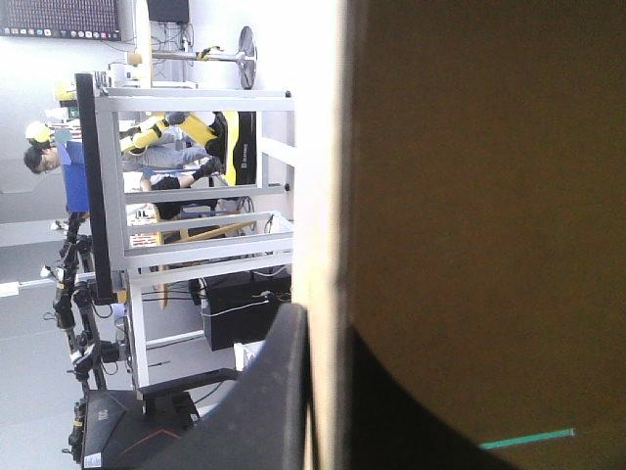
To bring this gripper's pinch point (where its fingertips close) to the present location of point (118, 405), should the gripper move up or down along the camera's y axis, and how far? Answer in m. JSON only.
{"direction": "down", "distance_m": 0.535}

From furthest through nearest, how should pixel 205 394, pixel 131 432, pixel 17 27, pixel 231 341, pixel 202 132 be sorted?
1. pixel 17 27
2. pixel 202 132
3. pixel 231 341
4. pixel 205 394
5. pixel 131 432

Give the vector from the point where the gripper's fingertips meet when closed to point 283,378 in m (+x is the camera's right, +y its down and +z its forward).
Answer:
(-0.006, -0.003, -0.038)

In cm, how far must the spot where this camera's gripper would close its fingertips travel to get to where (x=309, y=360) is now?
2.3

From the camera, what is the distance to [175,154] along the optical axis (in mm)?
3399

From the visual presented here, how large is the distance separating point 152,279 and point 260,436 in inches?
65.96

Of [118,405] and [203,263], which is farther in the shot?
[203,263]

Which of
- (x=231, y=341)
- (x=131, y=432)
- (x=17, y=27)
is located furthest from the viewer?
(x=17, y=27)

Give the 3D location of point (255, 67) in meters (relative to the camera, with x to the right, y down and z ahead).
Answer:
(-0.325, -0.880, 2.962)

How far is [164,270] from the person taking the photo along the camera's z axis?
1.69 metres

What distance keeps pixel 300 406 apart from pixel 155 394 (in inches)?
59.47

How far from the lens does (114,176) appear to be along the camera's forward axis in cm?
149.9

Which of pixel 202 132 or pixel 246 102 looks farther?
pixel 202 132

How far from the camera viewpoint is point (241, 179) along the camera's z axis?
2949mm

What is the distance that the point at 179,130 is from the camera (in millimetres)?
3368

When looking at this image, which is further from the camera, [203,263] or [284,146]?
[284,146]

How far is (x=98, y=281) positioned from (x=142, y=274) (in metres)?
0.16

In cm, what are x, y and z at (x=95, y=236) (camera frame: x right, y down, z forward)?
(-64.6, 7.7, 147.2)

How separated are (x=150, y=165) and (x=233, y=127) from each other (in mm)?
879

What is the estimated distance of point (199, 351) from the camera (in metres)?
2.33

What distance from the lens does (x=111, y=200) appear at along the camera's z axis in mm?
1494

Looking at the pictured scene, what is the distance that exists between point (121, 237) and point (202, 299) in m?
0.61

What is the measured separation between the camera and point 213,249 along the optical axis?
5.540 ft

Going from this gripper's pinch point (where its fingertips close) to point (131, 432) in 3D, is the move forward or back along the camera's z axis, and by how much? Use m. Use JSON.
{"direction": "forward", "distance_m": 1.194}

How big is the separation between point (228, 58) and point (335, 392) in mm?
3432

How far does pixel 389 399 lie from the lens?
0.07 metres

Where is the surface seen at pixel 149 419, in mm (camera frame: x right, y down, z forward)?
(-449, 586, 1371)
